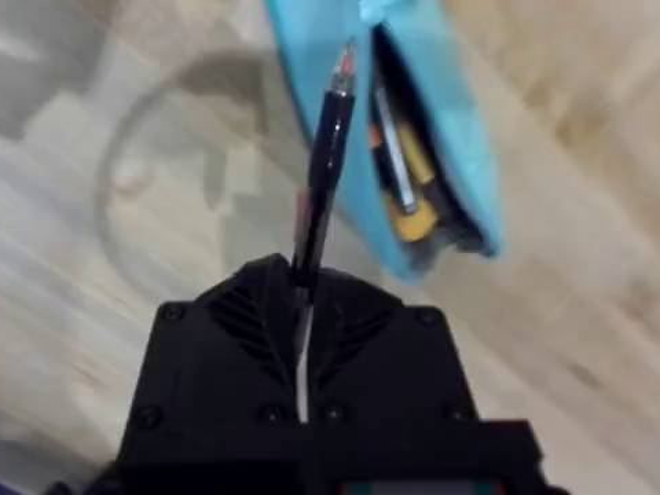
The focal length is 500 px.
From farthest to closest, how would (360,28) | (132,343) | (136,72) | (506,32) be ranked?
1. (132,343)
2. (506,32)
3. (136,72)
4. (360,28)

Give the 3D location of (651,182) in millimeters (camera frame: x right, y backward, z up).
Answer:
(230, -376, 47)

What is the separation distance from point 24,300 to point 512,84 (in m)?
0.350

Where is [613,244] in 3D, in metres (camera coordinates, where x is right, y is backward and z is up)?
(0.211, -0.389, 0.003)

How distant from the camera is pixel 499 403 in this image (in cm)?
42.4

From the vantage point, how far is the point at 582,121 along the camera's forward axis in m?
0.350

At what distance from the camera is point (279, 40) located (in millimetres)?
282

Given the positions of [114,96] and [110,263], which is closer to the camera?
[114,96]

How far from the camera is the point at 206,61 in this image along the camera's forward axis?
0.962 ft

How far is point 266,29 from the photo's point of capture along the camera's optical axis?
0.293 meters

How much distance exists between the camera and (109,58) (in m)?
0.283

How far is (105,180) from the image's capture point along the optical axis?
30.6 cm

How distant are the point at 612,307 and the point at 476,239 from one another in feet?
0.576

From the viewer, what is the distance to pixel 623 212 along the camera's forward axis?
1.251 ft

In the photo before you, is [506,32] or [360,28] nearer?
[360,28]

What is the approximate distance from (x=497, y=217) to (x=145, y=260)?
220mm

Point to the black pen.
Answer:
(325,145)

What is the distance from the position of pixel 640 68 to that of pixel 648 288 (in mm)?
170
